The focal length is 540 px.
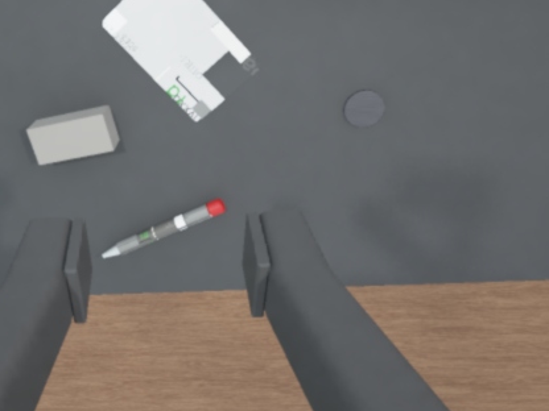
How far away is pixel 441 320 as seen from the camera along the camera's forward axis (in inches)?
60.32

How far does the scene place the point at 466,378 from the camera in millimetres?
1629

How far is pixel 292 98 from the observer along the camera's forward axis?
1.116ft

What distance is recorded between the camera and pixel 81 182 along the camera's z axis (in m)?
0.358

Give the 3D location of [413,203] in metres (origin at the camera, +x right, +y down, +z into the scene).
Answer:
(0.087, -0.002, 0.381)

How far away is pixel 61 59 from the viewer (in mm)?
317

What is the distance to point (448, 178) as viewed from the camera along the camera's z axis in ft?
1.225

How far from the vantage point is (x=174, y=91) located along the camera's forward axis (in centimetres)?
33.1

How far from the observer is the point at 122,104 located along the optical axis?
1.095 feet

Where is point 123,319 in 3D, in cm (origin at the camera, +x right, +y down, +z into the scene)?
(-42.3, 31.9, 148.8)

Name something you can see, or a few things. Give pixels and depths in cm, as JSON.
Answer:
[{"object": "card", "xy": [180, 41], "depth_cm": 31.7}, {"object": "block", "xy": [73, 135], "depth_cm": 32.1}, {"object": "pen", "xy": [166, 228], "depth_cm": 36.8}]
